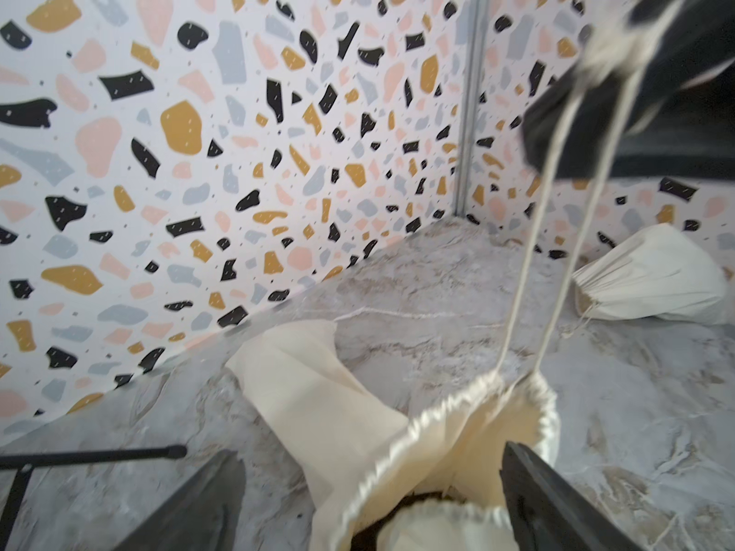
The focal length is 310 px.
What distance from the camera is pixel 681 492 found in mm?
342

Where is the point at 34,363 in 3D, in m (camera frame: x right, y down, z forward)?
(-0.466, 0.116, 0.436)

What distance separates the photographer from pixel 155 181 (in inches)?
17.58

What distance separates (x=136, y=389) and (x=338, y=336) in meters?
0.34

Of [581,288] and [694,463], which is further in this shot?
[581,288]

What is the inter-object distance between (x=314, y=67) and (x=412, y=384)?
1.667 feet

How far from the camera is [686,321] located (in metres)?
0.52

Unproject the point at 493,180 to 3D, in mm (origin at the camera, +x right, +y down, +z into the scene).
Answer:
(322, -224, 787)

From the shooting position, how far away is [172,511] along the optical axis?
0.219 ft

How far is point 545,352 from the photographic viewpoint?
19.62 inches

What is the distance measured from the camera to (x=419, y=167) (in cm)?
75.9

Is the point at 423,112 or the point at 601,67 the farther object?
the point at 423,112

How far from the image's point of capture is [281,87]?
50.4cm

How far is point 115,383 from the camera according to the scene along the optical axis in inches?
20.19

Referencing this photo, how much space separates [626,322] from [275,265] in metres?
0.65

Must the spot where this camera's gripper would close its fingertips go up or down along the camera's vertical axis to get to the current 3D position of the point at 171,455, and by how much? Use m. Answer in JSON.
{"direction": "down", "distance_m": 0.173}

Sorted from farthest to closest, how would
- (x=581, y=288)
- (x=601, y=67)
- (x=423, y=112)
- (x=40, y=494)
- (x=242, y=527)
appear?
1. (x=423, y=112)
2. (x=581, y=288)
3. (x=40, y=494)
4. (x=242, y=527)
5. (x=601, y=67)

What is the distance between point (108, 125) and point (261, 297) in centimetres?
33.5

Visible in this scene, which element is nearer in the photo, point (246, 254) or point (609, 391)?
point (609, 391)

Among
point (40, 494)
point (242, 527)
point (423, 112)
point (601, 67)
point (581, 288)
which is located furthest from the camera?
point (423, 112)

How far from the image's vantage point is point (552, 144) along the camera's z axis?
3.07 inches

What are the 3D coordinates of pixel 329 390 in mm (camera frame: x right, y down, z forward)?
(-48, 138, 389)

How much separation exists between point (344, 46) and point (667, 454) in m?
0.73

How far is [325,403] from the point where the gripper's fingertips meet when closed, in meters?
0.31

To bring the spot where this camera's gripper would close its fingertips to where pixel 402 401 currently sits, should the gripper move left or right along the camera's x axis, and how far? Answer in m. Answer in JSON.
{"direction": "right", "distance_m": 0.051}

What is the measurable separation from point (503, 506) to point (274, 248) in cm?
53.0

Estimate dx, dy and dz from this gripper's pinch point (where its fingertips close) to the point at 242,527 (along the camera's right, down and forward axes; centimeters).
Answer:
(-14.8, 22.3, 26.1)
